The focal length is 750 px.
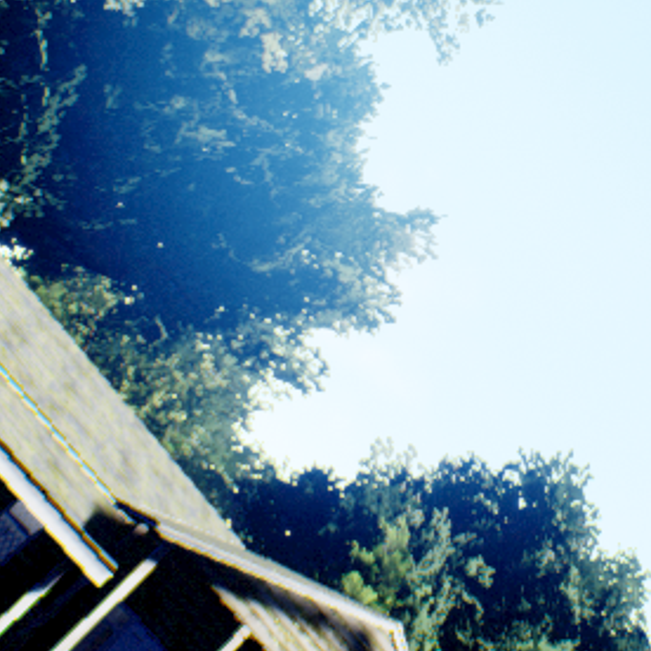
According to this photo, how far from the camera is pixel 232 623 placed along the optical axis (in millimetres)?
20623

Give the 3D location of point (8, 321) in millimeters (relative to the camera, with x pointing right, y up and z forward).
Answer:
(-7954, 436, 22550)

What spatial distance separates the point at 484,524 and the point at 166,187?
108 ft

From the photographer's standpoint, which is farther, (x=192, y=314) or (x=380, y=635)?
(x=192, y=314)

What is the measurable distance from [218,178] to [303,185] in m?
5.51

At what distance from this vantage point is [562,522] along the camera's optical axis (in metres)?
53.4

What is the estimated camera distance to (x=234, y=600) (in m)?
18.2

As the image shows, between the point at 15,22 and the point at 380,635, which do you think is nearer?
the point at 380,635

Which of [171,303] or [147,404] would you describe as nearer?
[171,303]

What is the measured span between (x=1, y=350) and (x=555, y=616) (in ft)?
140

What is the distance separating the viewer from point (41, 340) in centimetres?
2400

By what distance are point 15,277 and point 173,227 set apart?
24.7 meters

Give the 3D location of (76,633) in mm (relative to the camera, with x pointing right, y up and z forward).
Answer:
(-4316, -5457, 17094)

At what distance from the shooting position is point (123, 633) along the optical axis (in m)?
21.2

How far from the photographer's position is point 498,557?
5279 centimetres

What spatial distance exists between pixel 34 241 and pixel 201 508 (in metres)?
33.1

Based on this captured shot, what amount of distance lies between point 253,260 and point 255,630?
34.5m

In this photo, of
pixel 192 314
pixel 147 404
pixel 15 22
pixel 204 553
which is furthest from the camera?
pixel 147 404

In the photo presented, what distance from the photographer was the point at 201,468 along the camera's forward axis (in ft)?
284

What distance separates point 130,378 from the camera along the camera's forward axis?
79606mm

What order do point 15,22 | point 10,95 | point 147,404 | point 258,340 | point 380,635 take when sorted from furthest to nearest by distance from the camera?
1. point 147,404
2. point 258,340
3. point 15,22
4. point 10,95
5. point 380,635

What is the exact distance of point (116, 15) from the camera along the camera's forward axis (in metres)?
44.7

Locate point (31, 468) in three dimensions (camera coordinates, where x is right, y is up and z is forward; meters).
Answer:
(-5.31, -2.44, 16.97)
